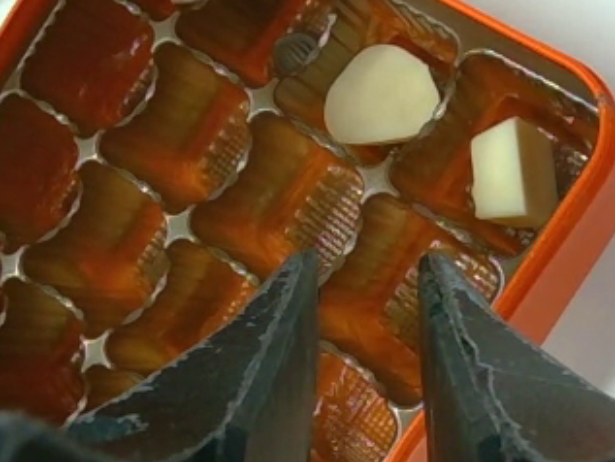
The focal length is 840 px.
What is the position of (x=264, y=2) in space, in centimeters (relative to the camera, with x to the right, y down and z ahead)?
(-1.3, -7.5, 27.1)

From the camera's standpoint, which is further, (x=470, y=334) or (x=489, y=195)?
(x=489, y=195)

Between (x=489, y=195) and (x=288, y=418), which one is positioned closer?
(x=288, y=418)

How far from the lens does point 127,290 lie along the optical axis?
27.6 centimetres

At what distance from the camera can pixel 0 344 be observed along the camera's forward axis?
27.2cm

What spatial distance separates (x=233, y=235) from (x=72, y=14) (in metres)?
0.092

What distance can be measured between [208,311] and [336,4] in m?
0.102

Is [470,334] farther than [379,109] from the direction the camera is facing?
No

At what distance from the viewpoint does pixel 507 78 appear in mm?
210

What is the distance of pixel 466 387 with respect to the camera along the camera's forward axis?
8.7 cm

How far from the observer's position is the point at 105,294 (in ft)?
0.892

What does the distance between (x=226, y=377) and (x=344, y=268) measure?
0.155 m

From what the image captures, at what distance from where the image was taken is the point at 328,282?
0.797ft

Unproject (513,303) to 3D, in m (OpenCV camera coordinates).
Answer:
(0.048, 0.017, 0.193)

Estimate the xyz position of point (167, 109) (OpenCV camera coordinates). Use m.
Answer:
(-0.045, -0.040, 0.278)

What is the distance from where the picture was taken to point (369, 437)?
0.248 metres

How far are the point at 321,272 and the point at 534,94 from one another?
8.1 cm

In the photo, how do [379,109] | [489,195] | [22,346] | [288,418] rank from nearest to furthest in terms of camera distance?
[288,418], [489,195], [379,109], [22,346]

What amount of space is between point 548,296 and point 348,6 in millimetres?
98

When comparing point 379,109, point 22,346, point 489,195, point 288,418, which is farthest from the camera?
point 22,346

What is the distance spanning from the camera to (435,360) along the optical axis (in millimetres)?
110

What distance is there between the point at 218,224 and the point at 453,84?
0.267ft

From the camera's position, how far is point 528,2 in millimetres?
258
